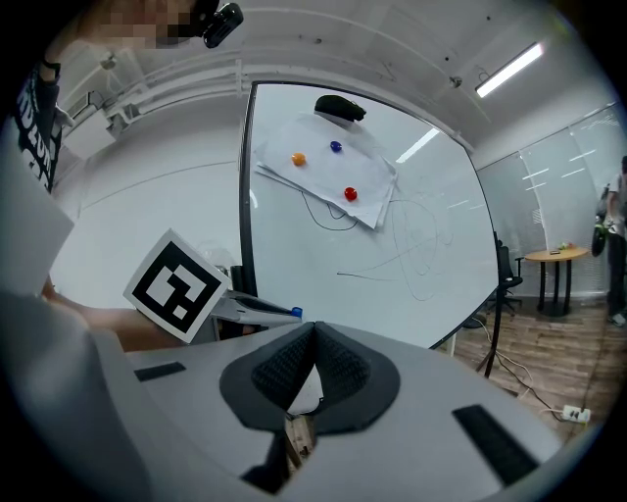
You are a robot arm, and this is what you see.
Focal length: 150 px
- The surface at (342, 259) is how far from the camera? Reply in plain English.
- The surface at (342, 259) appears at a camera distance of 0.290 meters.
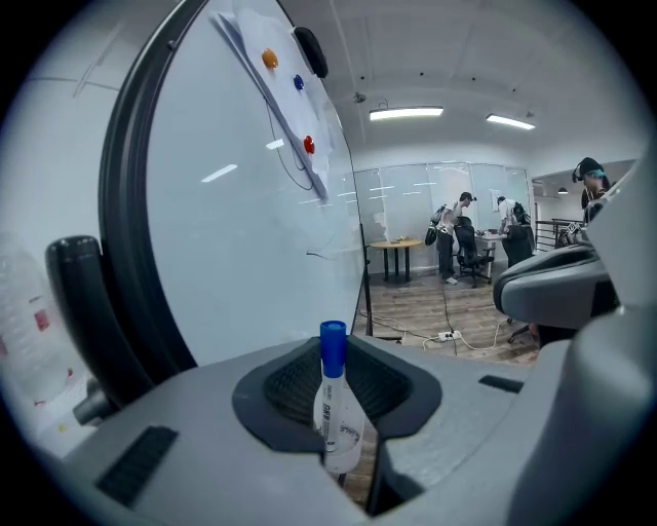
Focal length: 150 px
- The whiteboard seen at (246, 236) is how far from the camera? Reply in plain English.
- The whiteboard seen at (246, 236) appears at a camera distance of 0.099 meters.
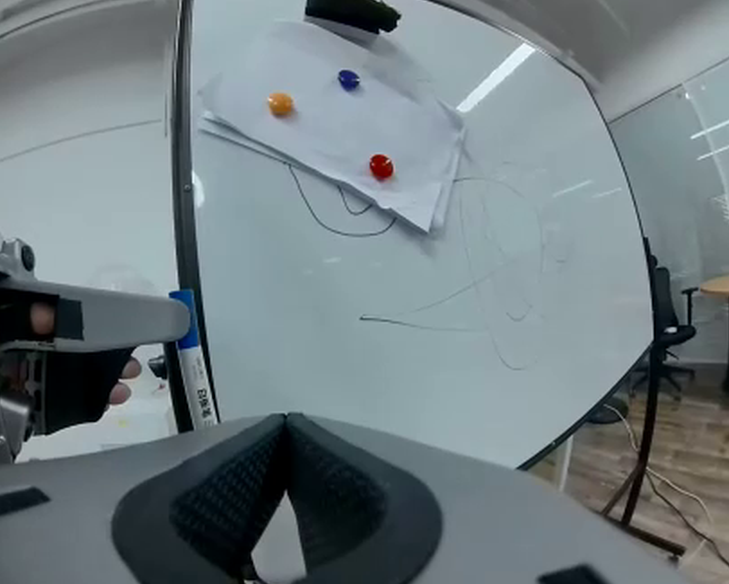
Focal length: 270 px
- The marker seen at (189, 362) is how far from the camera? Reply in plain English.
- The marker seen at (189, 362) appears at a camera distance of 0.140 meters.
